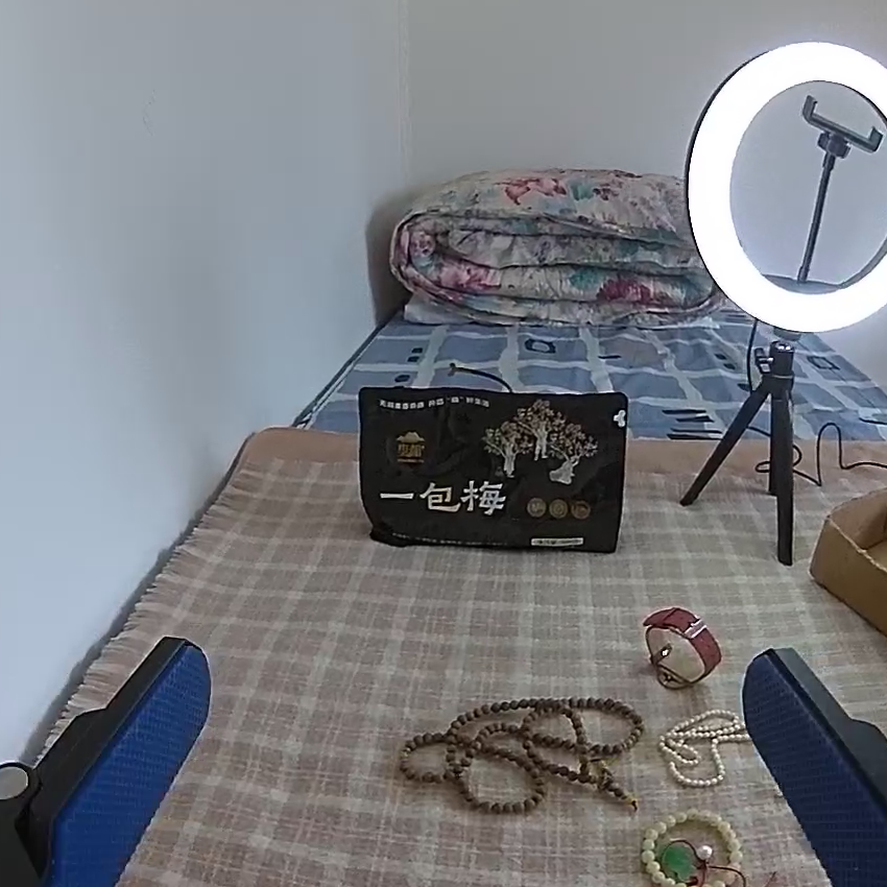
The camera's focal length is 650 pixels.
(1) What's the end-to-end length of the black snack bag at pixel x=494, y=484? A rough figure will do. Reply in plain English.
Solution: Probably 24 cm.
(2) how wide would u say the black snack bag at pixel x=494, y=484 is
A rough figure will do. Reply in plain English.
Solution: Roughly 15 cm.
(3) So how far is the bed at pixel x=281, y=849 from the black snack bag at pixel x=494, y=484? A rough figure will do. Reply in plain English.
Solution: I'd say 36 cm.
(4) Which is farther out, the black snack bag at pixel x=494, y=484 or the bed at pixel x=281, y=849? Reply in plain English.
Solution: The more distant is the black snack bag.
